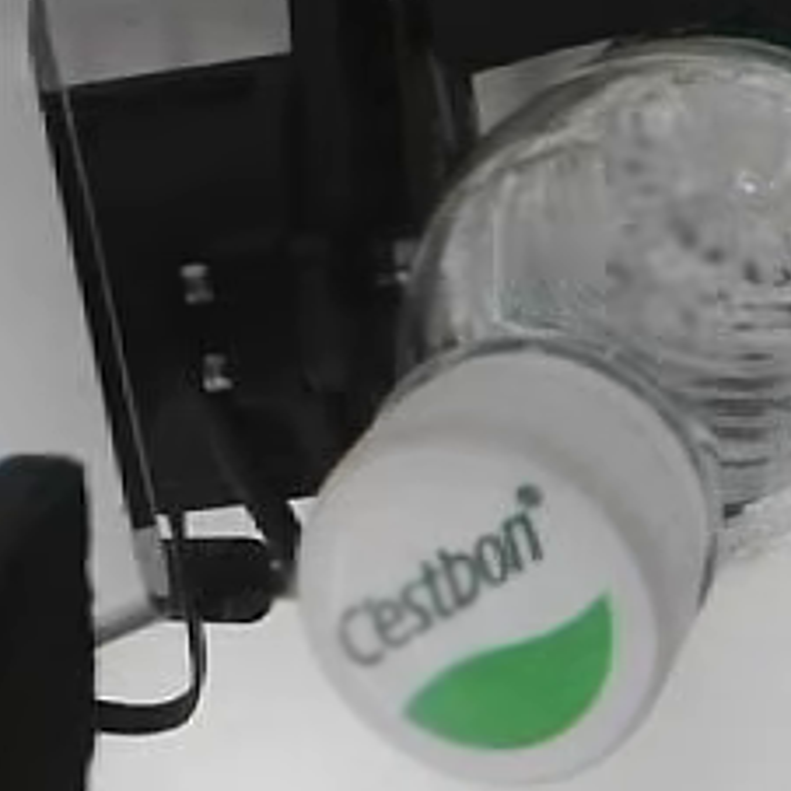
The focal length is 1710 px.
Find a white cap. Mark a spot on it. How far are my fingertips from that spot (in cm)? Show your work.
Where the fingertips would meet: pixel (485, 575), depth ≈ 12.1 cm
White cap: pixel (505, 558), depth ≈ 13.3 cm
Ahead = object depth - fingertip depth = 13.3 - 12.1 = 1.2 cm
Right of the fingertips ≈ 0.1 cm
Down from the fingertips ≈ 0.1 cm
Distance = √(ahead² + right² + down²) = √(1.2² + 0.1² + 0.1²) = 1.2 cm
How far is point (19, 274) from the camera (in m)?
0.170
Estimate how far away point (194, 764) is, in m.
0.383
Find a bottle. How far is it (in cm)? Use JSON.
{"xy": [677, 288], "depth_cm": 18.3}
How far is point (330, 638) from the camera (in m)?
0.140
